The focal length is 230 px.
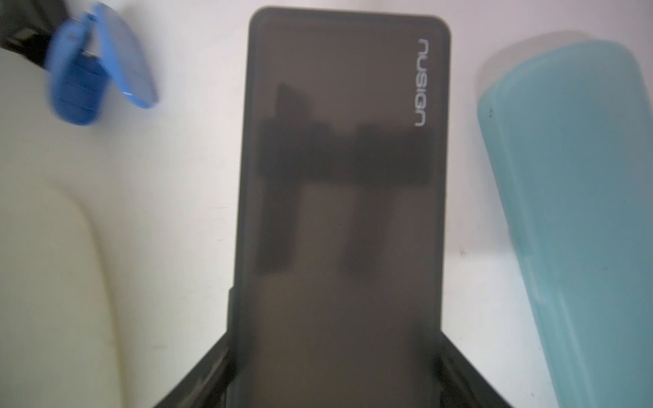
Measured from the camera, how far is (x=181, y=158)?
0.142 m

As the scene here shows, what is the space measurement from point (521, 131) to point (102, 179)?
254 mm

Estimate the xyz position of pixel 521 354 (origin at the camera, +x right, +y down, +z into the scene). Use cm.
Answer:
(11.1, 8.0, 12.9)

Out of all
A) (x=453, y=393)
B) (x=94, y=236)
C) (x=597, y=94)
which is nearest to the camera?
(x=453, y=393)

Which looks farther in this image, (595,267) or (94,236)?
(94,236)

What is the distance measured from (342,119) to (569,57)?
0.148 m

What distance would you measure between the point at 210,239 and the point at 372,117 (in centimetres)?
11.9

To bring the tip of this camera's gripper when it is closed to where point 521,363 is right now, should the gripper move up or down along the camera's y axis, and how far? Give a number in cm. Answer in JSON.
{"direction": "down", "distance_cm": 3.4}

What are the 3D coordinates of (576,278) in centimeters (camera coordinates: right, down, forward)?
(13.9, 3.9, 12.7)

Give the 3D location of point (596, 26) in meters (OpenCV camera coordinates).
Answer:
(0.151, -0.092, 0.127)

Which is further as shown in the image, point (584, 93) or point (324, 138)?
point (584, 93)

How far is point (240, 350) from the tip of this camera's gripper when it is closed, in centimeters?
4.1

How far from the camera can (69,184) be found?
0.485 ft

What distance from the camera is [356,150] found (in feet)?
0.245

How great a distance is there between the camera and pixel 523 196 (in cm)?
12.9

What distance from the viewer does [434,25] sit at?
76 mm

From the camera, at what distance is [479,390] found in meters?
0.061

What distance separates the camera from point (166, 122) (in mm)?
143

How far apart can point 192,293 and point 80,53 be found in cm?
15.0

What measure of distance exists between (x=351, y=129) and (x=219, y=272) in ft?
0.383

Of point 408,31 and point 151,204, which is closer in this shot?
point 408,31

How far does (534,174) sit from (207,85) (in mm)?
198

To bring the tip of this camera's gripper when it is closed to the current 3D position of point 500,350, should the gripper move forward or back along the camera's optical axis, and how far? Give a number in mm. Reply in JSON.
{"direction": "forward", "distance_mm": 36}

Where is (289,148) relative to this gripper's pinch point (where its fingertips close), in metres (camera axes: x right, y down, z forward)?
(-0.017, -0.068, -0.020)

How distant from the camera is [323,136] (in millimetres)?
75

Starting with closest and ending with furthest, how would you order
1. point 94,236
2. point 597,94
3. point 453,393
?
point 453,393, point 597,94, point 94,236

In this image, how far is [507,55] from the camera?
13.1cm
